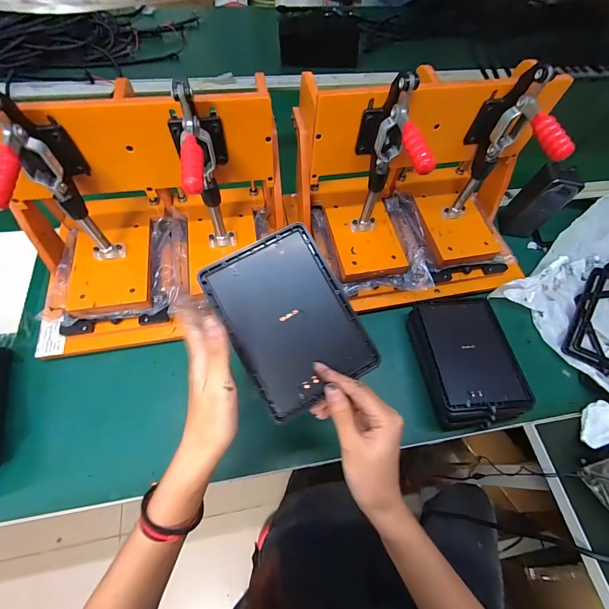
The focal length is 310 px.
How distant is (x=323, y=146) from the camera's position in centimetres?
40.2

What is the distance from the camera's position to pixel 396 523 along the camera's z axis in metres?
0.272

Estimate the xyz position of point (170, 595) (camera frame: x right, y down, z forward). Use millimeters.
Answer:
(-363, 789, 846)

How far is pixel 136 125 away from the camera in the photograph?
367 millimetres

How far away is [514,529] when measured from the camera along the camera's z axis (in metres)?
0.937

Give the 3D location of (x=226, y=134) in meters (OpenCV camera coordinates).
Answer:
(-0.091, -0.198, 0.363)

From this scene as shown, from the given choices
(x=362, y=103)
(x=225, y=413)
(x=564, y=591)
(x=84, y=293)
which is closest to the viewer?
(x=225, y=413)

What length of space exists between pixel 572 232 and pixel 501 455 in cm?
67.0

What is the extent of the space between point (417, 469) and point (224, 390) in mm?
1033

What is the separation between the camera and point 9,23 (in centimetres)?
72.7

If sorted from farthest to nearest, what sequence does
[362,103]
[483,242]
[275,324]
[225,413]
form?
[483,242]
[362,103]
[275,324]
[225,413]

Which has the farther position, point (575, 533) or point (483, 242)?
point (483, 242)

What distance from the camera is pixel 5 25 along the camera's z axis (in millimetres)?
723

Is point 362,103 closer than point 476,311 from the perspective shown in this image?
Yes

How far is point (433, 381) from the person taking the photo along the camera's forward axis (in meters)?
0.425

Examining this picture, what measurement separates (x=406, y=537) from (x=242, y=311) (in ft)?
0.813

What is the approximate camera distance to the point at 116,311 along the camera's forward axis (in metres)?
0.435

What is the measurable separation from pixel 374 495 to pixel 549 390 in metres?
0.368

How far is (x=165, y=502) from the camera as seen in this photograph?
0.252 m

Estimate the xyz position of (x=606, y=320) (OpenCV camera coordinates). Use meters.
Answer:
(0.480, 0.026, 0.496)

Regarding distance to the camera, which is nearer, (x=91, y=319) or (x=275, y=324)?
(x=275, y=324)

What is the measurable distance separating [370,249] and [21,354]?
0.533 metres

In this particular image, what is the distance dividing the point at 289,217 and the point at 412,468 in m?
0.936
